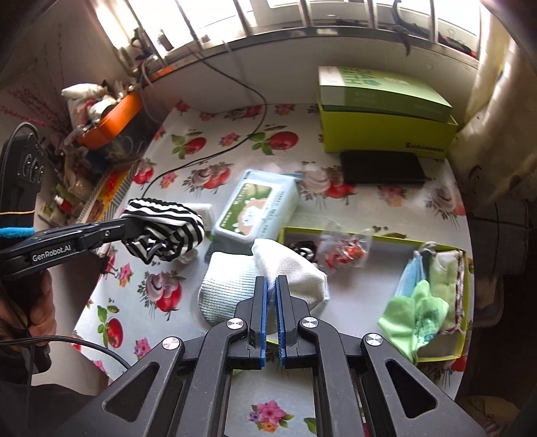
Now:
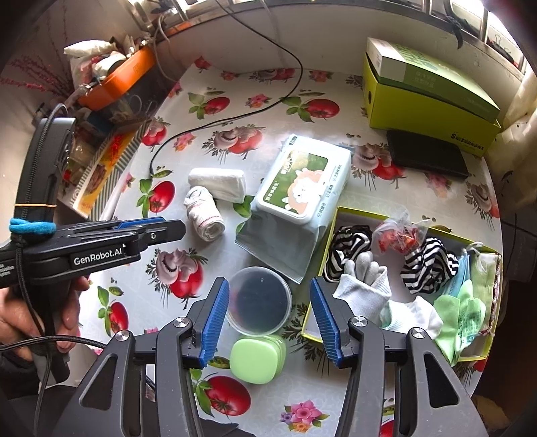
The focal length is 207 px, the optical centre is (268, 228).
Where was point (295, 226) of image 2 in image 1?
[243, 245]
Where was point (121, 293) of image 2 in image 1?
[117, 310]
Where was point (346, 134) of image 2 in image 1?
[302, 162]
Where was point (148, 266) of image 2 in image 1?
[140, 287]
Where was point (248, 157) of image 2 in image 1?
[218, 191]
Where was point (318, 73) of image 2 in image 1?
[283, 106]
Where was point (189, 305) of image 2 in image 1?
[171, 317]
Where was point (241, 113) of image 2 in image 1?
[215, 152]
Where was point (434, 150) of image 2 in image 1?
[387, 163]
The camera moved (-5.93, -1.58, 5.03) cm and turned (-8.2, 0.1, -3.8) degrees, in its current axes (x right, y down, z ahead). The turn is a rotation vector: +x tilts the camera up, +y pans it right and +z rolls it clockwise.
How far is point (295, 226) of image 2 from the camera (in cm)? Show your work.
Same point in image 1: (243, 245)
Lens distortion: small
Without the rotation = (243, 245) rotated by (8.2, -0.1, 3.8) degrees = (243, 214)
Shift in x = 243 - 295 = -52 px
Pixels from centre = 243 - 268 = -25 px
Depth = (focal length * move right - pixels from centre * move ahead) / shift = (207 * (-5.93) - (-25) * 5.03) / (-52) = (-1227.51 - (-125.75)) / (-52) = -1101.76 / (-52) = 21.2 cm
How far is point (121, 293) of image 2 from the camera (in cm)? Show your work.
Same point in image 1: (117, 310)
Lens distortion: too large to triangulate
Depth: about 30.5 cm
